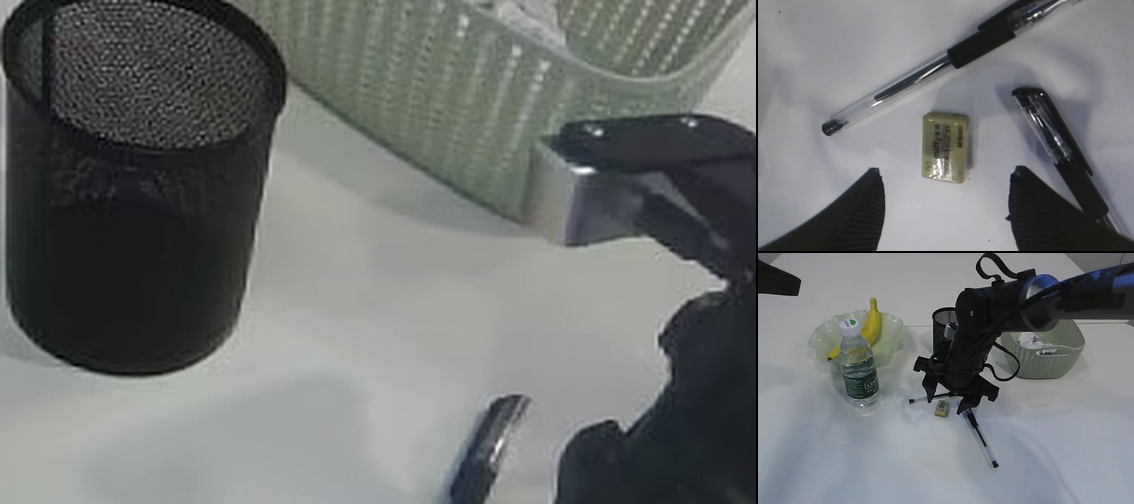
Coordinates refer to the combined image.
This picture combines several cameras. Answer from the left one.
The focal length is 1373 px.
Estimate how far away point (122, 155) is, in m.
0.395
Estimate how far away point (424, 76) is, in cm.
53.2
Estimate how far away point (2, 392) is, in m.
0.453
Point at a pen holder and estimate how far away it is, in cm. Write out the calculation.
Pixel: (144, 171)
Opposite edges: (7, 174), (266, 174)
Size in the image = 266 - 7 = 259 px
Real size ~ 7.8 cm
Depth = focal length * real size / size in the image = 1373 * 7.8 / 259 = 41.3 cm
